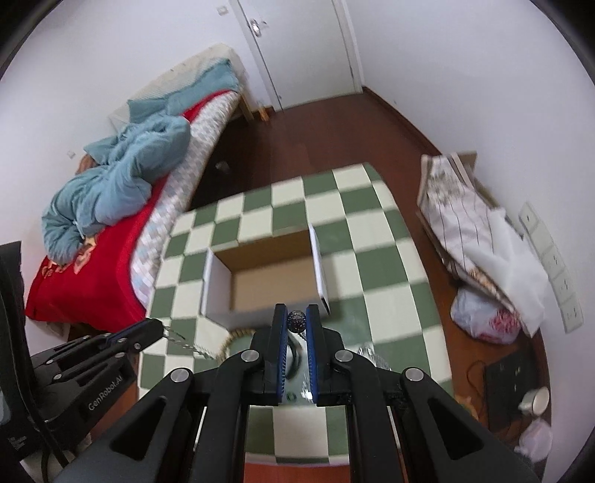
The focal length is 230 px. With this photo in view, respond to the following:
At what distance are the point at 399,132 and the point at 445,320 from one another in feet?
4.211

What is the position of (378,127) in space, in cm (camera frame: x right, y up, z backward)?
(59.4, 90.4, -141.3)

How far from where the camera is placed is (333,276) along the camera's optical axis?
37.4cm

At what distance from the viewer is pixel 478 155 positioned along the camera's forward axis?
0.660 metres

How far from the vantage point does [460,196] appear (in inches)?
24.89

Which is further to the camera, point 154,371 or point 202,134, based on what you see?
point 202,134

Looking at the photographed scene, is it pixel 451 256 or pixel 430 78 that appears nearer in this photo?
pixel 451 256

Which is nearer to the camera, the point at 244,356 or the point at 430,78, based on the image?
the point at 244,356

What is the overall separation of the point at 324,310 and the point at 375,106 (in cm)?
202.7

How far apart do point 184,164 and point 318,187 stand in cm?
62.8

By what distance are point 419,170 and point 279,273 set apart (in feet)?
3.602

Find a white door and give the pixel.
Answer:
(298,48)

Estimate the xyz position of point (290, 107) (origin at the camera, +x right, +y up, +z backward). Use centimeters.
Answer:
(-6.0, 150.8, -203.7)

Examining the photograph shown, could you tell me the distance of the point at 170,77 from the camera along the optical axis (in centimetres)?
148.2

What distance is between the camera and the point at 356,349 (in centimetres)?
29.8

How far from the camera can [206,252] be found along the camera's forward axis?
19.23 inches

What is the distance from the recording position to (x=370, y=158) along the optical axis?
1.231m

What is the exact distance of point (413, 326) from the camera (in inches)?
11.44
